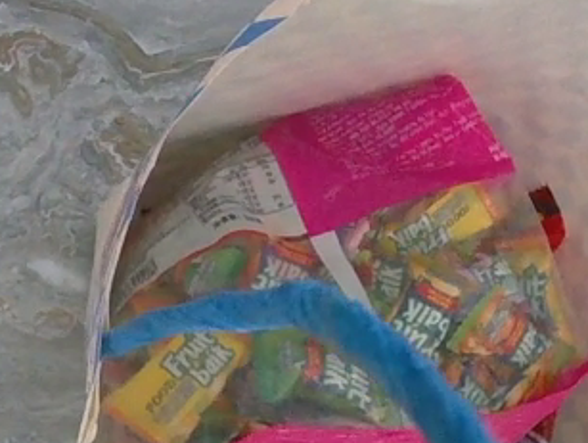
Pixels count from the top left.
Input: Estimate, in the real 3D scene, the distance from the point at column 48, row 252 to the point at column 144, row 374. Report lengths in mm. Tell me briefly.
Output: Just about 205 mm.
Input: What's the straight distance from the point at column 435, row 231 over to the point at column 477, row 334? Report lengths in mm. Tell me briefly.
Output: It comes to 39 mm.
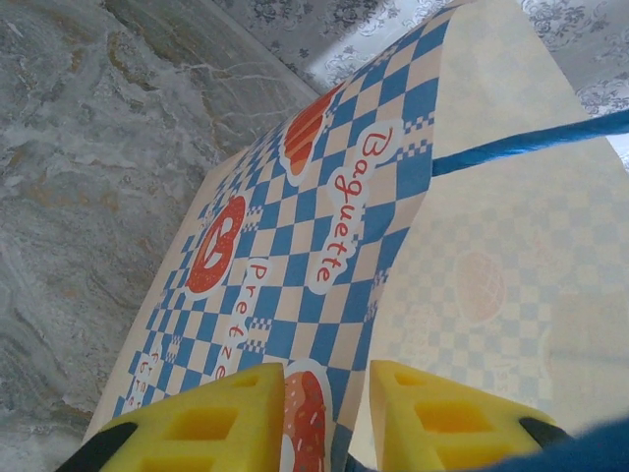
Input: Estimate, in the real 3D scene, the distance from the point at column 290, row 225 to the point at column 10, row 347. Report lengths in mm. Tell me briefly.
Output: Just about 239 mm.
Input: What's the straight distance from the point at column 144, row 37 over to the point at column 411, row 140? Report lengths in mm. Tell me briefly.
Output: It comes to 330 mm.
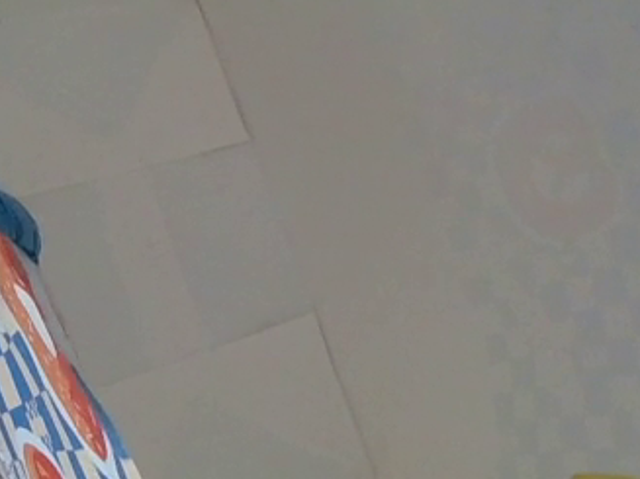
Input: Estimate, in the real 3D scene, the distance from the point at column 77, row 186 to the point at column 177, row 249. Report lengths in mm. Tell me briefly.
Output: Just about 57 mm.
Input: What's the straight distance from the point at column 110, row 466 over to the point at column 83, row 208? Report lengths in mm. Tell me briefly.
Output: It comes to 270 mm.
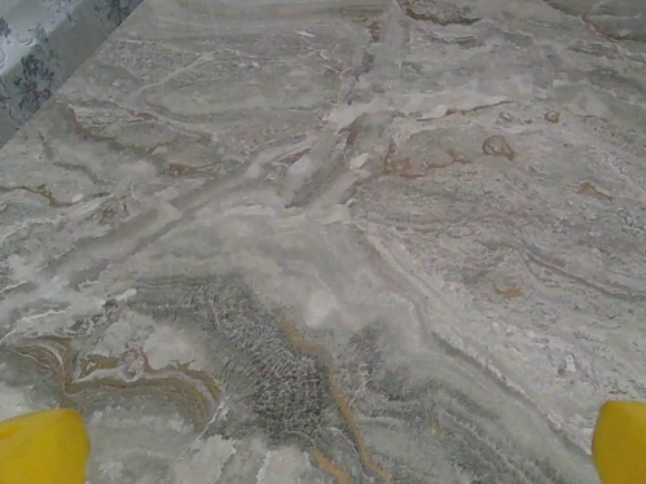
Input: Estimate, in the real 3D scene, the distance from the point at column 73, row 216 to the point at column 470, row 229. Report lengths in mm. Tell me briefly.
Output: Just about 166 mm.
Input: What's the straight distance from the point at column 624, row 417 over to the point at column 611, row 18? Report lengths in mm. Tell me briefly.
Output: It comes to 271 mm.
